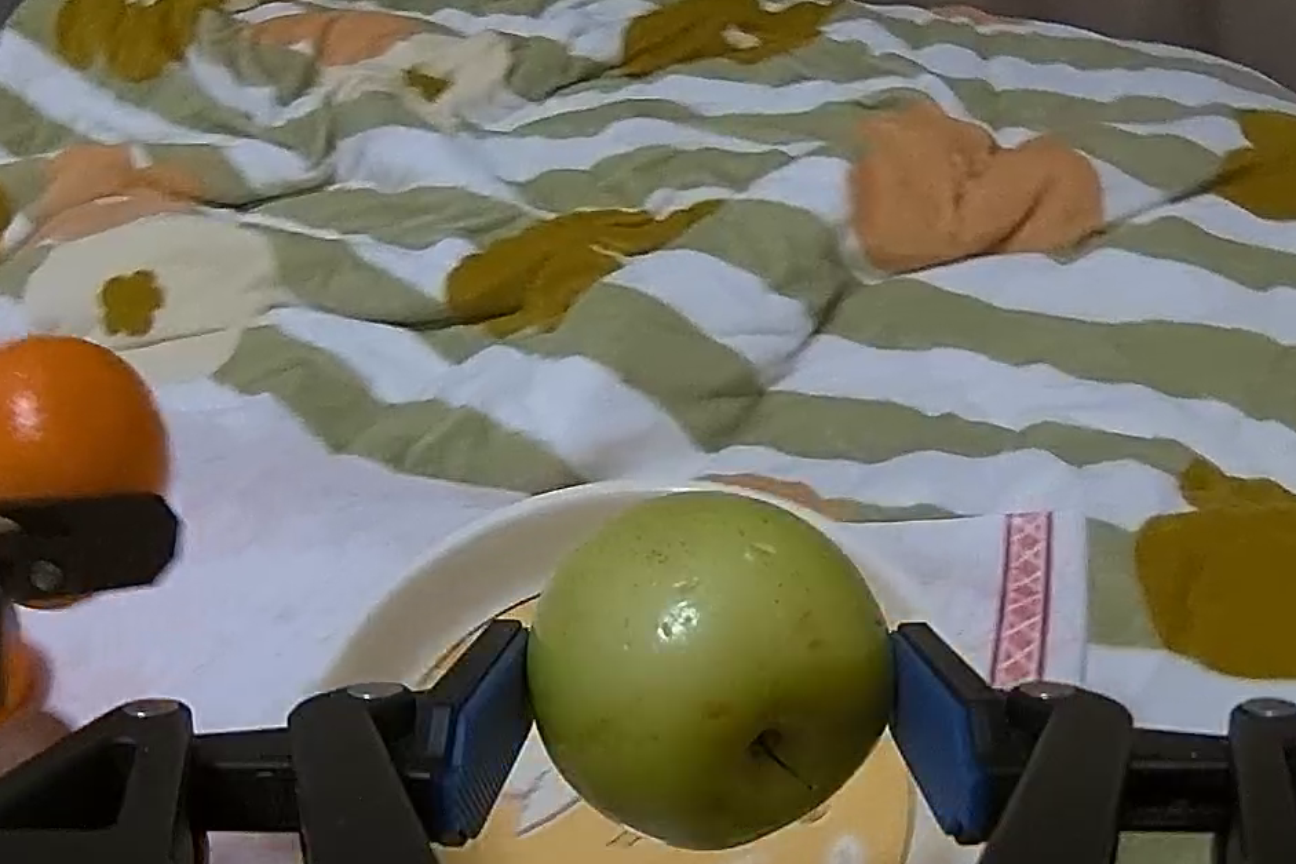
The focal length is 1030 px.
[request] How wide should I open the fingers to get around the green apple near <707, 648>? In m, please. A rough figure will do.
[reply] 0.05 meters
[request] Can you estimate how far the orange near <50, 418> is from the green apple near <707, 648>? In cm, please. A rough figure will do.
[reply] 14 centimeters
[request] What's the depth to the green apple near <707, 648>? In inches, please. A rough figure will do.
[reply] 5 inches
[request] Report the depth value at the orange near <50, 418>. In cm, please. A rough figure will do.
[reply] 17 centimeters
